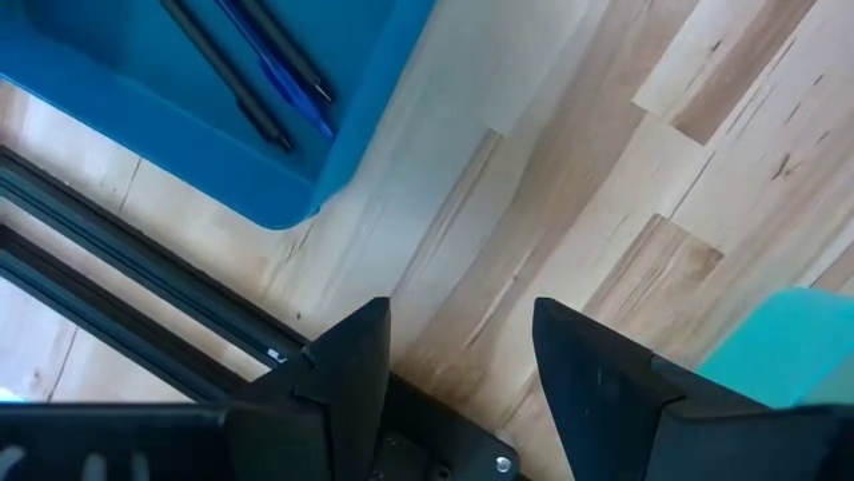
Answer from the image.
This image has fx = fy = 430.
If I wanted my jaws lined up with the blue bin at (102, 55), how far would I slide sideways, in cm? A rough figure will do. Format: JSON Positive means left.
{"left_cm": 21}
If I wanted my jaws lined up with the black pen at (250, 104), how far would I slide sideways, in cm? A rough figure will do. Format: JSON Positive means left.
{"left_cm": 11}
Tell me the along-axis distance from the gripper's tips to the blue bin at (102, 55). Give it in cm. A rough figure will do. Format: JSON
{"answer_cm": 19}
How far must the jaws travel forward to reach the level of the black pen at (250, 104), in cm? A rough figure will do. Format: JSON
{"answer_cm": 16}
